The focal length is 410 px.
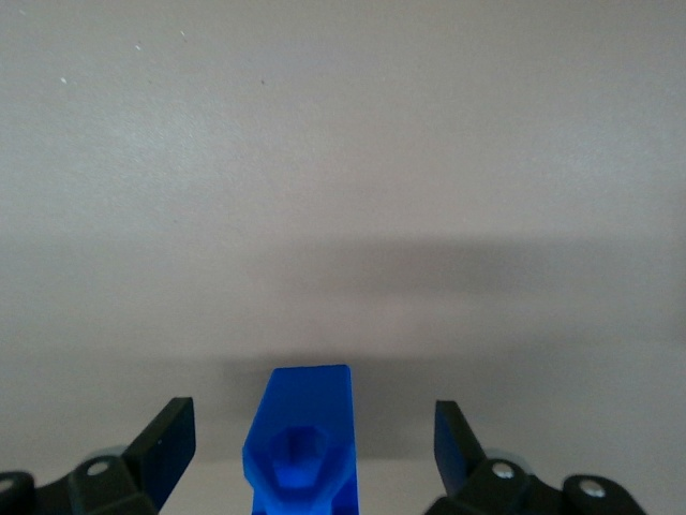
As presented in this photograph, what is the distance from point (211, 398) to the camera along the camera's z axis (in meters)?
0.246

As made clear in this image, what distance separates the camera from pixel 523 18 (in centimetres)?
22.1

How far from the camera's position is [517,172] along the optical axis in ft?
0.760

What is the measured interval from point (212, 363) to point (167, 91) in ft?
0.510

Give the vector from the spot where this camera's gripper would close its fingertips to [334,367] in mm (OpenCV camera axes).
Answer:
(2, 10, 85)

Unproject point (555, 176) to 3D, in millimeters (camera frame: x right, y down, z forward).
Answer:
(117, -46, 232)

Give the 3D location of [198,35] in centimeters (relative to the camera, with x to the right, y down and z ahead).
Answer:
(-8.1, -12.0, 22.1)

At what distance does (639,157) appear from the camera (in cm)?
23.1

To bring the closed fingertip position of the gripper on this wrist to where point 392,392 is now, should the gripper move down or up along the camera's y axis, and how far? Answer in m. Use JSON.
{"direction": "down", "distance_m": 0.027}

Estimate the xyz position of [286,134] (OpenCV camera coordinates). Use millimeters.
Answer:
(-34, -68, 228)

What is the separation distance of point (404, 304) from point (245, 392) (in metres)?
0.108

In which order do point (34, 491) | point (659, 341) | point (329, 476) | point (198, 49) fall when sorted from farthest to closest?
point (659, 341), point (198, 49), point (329, 476), point (34, 491)

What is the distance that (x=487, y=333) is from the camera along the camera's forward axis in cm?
24.2

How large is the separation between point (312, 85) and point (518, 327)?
181 mm

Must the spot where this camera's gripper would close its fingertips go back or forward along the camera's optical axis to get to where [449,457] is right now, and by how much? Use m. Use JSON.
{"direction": "back", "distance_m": 0.039}

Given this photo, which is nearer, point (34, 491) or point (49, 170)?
point (34, 491)

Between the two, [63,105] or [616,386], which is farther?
[616,386]

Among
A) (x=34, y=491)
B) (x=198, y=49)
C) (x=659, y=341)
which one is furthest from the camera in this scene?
(x=659, y=341)

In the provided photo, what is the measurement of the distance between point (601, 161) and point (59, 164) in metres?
0.304

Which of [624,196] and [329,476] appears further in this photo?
[624,196]

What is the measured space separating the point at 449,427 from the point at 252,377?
0.156m

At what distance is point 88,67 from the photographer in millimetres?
222

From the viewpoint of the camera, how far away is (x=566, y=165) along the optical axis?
231mm

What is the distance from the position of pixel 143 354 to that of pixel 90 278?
5.3 cm

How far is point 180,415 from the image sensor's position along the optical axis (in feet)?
0.411

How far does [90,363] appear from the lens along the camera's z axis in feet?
0.794

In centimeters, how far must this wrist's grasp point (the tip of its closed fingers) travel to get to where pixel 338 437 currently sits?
2.6
